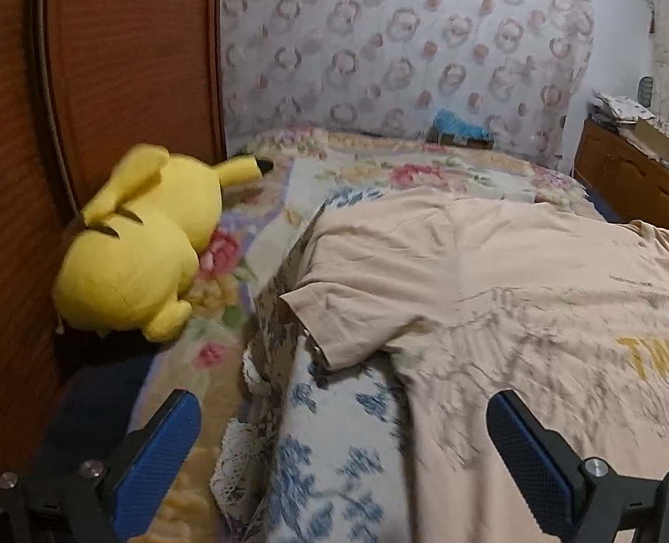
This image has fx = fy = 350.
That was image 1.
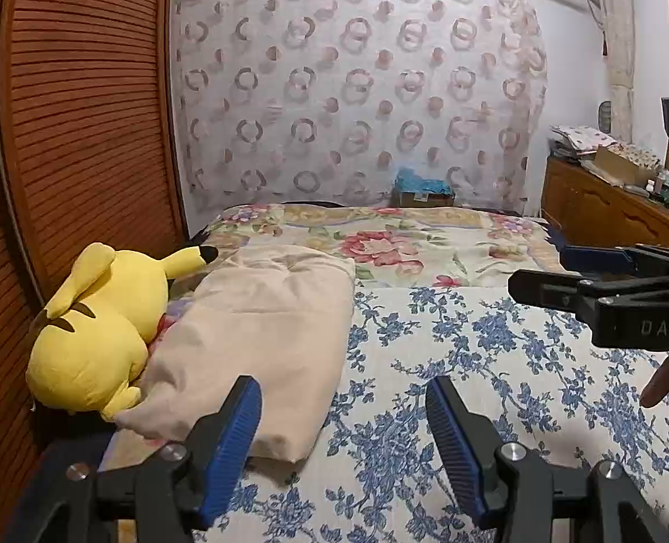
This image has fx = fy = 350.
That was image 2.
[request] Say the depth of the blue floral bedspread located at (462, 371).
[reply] 29.6 centimeters.
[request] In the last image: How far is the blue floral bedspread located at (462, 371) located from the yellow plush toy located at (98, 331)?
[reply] 56.0 centimeters.
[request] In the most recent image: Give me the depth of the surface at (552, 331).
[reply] 33.7 centimeters.
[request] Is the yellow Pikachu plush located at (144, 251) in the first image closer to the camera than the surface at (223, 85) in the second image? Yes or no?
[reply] Yes.
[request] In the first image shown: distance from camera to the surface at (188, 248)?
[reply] 53.9 centimeters.
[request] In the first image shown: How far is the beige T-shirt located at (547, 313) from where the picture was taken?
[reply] 23.4 centimeters.
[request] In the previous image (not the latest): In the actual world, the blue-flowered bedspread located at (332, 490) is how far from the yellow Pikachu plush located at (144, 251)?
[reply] 43.9 centimeters.
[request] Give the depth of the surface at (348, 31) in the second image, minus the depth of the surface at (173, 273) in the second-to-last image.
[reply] 115.3 centimeters.
